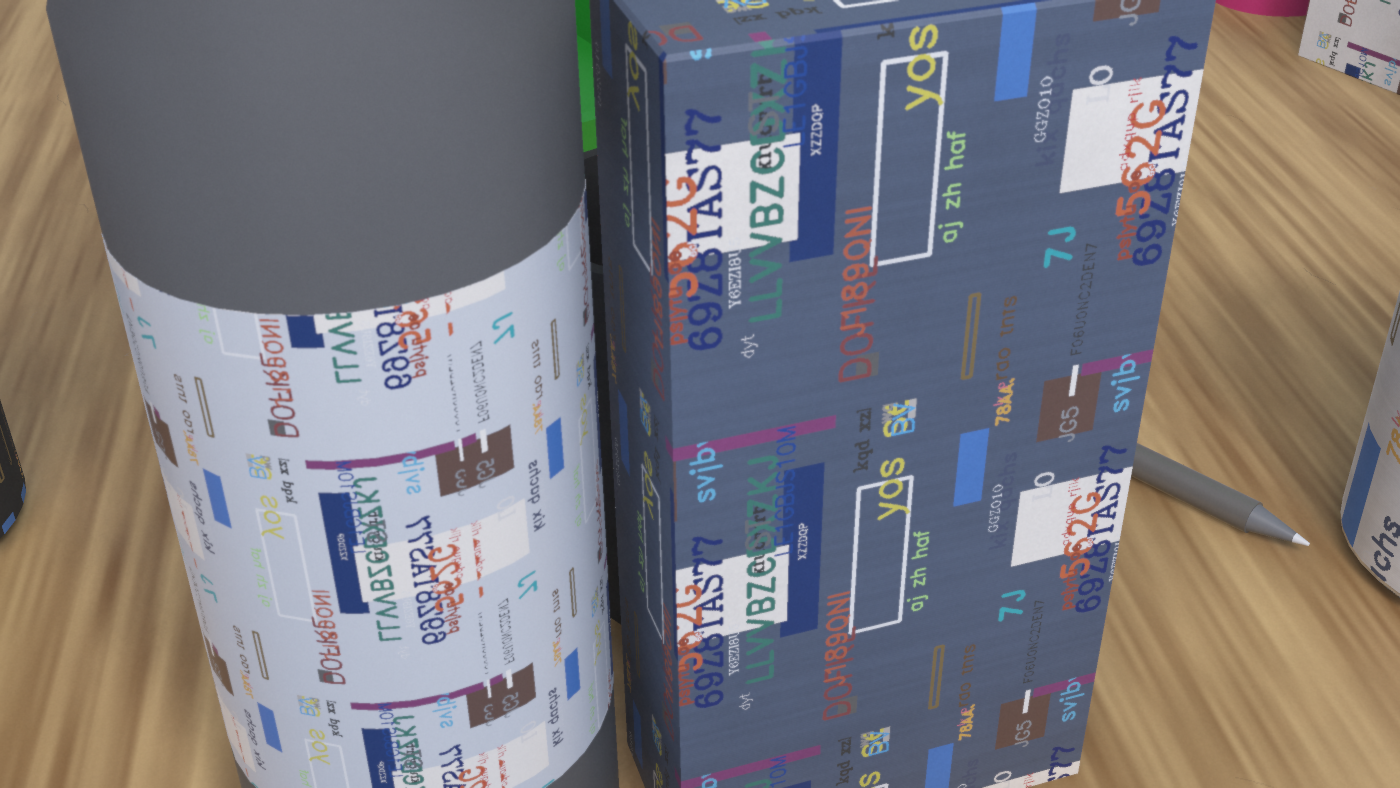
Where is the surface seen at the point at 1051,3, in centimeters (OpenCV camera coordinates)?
(5.3, -5.9, 24.3)

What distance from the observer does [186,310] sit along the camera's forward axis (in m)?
0.232

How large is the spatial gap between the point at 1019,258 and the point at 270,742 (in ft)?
0.508

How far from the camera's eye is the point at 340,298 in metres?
0.227

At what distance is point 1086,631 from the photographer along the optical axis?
1.070 feet

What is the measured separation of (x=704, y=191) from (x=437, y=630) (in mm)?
85

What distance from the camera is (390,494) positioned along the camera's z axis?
0.810 ft

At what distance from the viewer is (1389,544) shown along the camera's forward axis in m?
0.391

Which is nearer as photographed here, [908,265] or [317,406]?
[317,406]

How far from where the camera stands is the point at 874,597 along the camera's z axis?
0.301m

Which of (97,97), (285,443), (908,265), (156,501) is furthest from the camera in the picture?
(156,501)

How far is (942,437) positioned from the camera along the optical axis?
284 millimetres

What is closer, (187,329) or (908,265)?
(187,329)

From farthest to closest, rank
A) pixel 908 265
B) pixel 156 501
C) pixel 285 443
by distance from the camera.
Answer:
pixel 156 501 > pixel 908 265 > pixel 285 443

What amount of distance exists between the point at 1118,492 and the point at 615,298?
103 millimetres

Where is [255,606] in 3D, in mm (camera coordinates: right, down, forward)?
(-73, 35, 264)

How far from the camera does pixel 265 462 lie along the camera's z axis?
24.4 cm

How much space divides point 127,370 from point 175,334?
269 mm

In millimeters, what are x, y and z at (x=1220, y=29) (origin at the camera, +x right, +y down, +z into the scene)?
(226, -158, 700)

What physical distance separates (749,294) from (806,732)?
4.06 inches

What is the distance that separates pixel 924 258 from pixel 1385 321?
0.986ft

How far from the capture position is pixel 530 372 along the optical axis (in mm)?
250

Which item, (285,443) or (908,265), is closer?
(285,443)
